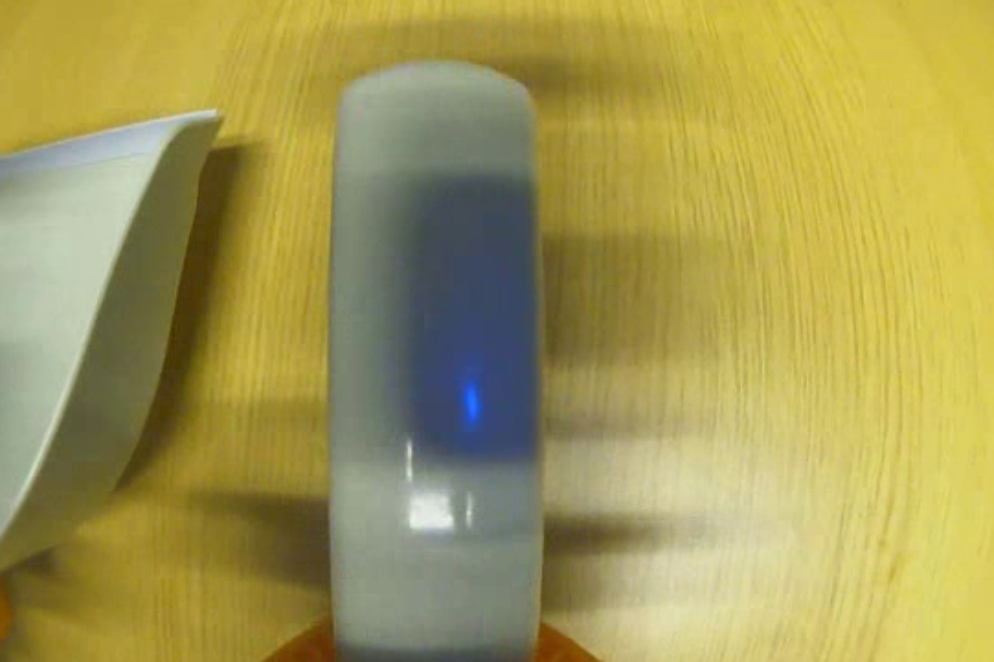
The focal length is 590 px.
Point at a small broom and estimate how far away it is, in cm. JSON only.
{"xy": [434, 377], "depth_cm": 9.3}
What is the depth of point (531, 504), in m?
0.10
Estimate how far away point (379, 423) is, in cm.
9.3
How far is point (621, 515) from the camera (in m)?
0.16
